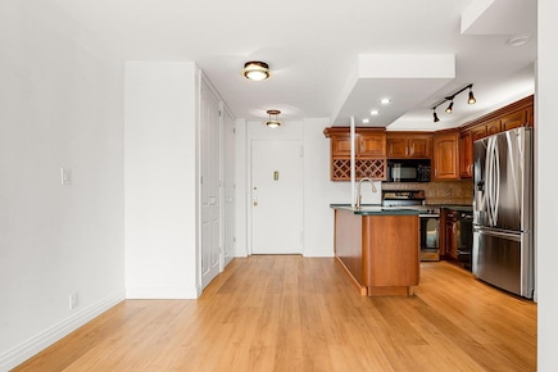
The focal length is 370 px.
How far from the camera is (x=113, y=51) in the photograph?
3.64 metres

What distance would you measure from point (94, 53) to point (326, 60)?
211 cm

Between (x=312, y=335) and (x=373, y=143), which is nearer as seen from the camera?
(x=312, y=335)

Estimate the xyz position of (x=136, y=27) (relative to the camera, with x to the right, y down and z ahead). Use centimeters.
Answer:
(-115, -129, 316)

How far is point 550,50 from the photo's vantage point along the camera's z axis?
1773 mm

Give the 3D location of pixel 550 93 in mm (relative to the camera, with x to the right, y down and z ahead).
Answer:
(1337, -455, 1756)

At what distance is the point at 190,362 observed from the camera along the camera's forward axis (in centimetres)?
231

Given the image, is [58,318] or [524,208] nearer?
[58,318]

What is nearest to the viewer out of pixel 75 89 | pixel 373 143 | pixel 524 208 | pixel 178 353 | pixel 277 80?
pixel 178 353

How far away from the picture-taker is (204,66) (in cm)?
399

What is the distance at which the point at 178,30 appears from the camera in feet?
10.4

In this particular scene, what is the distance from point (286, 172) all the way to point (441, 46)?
372 centimetres

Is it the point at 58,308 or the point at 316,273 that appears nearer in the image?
the point at 58,308

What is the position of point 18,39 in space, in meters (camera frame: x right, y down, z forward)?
(-1.63, -0.92, 2.49)

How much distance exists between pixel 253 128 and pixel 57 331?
4.60m

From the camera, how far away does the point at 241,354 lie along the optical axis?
2.40 metres

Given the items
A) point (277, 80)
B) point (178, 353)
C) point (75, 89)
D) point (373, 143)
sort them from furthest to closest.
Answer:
1. point (373, 143)
2. point (277, 80)
3. point (75, 89)
4. point (178, 353)

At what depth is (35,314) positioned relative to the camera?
2.54 metres

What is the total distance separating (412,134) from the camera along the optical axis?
6.43 meters

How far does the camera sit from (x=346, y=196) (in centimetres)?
649

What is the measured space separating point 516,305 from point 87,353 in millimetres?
3690

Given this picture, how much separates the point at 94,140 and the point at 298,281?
2.72 meters

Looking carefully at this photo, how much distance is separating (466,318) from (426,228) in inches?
121
